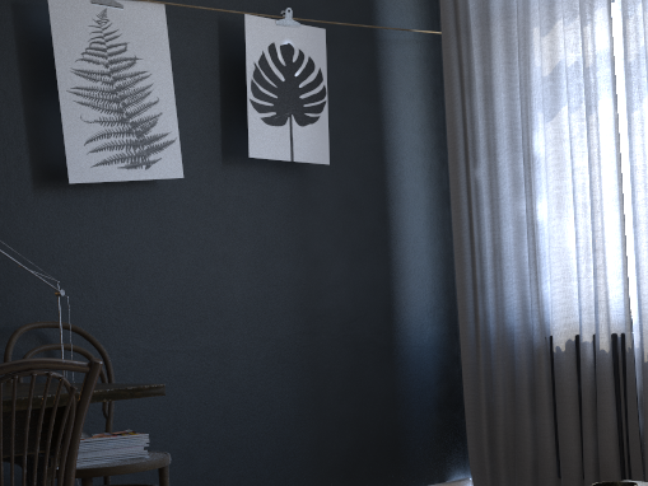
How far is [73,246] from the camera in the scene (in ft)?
13.6

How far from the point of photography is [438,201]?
5285 mm

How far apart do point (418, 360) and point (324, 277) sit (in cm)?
64

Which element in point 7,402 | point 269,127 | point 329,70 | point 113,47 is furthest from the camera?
point 329,70

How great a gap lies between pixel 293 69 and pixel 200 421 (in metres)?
1.48

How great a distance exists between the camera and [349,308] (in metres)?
4.90

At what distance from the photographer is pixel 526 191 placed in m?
4.72

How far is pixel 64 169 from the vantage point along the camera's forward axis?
4.16 metres

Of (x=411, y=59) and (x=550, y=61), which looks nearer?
(x=550, y=61)

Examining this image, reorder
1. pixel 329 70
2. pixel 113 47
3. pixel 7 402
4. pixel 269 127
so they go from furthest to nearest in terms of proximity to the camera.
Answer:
1. pixel 329 70
2. pixel 269 127
3. pixel 113 47
4. pixel 7 402

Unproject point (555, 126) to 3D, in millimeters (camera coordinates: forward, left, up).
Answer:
(4614, -946, 474)

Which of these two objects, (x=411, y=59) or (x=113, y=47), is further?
(x=411, y=59)

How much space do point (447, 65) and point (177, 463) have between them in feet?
6.97

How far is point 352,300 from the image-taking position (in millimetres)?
4914

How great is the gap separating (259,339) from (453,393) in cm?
112

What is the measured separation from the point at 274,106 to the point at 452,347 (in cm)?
146

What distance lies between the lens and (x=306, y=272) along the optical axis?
4.78 metres

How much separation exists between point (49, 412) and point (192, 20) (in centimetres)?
207

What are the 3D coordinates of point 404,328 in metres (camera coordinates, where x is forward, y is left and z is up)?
(5.09, -0.36, -0.39)

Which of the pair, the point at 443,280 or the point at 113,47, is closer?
the point at 113,47

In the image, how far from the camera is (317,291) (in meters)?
4.81

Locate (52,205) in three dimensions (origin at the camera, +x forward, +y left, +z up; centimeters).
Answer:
(412, 97, 13)

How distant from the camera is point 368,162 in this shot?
16.6 feet
